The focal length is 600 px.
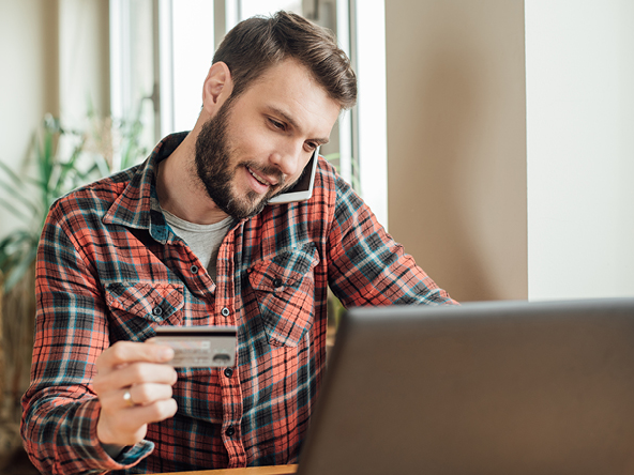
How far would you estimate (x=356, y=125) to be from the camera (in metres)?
1.99

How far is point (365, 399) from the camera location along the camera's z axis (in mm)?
479

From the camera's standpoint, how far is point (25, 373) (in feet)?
9.71

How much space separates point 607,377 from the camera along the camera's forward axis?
540 millimetres

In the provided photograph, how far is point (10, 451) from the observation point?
268cm

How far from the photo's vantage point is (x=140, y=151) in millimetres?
2978

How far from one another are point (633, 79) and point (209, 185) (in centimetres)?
78

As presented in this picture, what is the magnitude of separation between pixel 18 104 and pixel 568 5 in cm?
292

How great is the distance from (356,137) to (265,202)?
37.2 inches

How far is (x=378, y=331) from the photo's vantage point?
461mm

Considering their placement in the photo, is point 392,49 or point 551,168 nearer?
point 551,168

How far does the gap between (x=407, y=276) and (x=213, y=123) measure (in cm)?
46

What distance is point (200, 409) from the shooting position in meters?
1.05

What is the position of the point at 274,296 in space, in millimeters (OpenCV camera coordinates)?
(-80, 112, 1123)

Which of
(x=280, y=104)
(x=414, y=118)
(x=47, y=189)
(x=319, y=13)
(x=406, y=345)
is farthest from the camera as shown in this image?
(x=47, y=189)

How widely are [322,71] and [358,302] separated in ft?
1.50

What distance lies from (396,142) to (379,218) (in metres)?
0.61

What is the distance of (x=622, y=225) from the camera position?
1.08 m

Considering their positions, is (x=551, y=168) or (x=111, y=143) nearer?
(x=551, y=168)

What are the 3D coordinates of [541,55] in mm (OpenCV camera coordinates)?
(375, -306, 1016)

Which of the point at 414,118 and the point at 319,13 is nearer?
the point at 414,118

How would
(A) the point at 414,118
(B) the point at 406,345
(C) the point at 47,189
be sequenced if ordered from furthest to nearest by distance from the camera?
(C) the point at 47,189 > (A) the point at 414,118 > (B) the point at 406,345

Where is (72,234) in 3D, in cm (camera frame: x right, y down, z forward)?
(-43, 0, 103)
